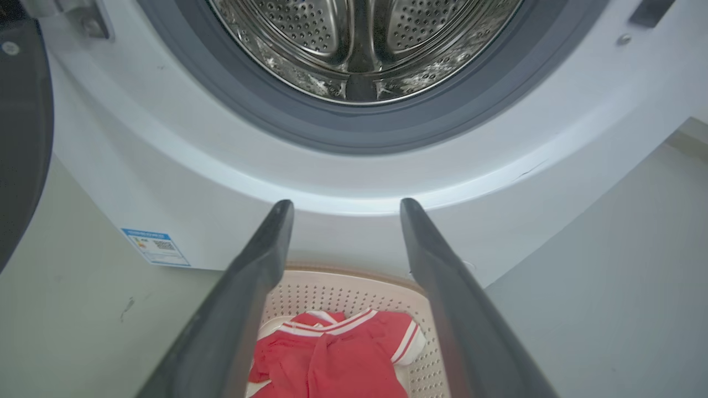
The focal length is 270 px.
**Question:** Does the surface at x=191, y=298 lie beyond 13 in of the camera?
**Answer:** yep

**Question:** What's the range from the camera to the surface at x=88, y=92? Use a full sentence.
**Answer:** The depth of the surface at x=88, y=92 is 8.8 in.

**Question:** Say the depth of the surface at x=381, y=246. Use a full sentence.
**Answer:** From where the picture was taken, the surface at x=381, y=246 is about 15.1 in away.

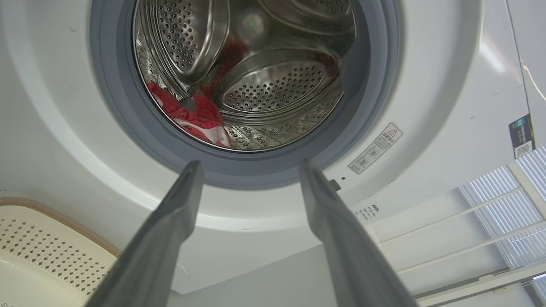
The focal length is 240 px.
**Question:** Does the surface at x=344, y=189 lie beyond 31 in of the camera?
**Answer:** nope

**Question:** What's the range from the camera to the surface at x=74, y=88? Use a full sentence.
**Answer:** The depth of the surface at x=74, y=88 is 10.7 in.

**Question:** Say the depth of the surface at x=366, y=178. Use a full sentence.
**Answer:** From where the picture was taken, the surface at x=366, y=178 is about 14.2 in away.

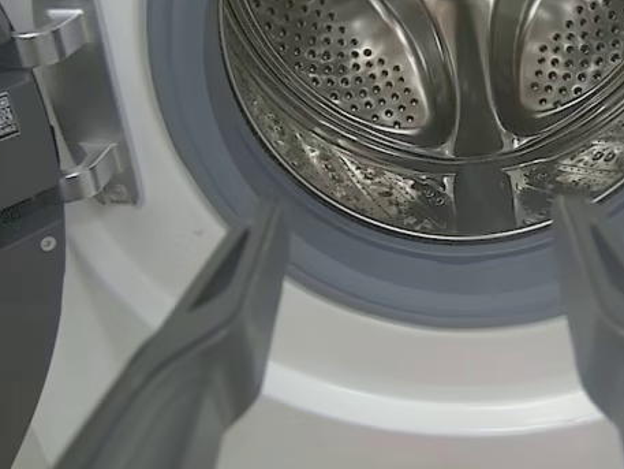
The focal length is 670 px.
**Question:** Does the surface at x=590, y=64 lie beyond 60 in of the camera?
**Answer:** nope

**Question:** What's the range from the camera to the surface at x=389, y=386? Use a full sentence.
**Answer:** The depth of the surface at x=389, y=386 is 18.5 in.

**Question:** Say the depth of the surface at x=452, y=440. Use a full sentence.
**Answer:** From where the picture was taken, the surface at x=452, y=440 is about 18.3 in away.

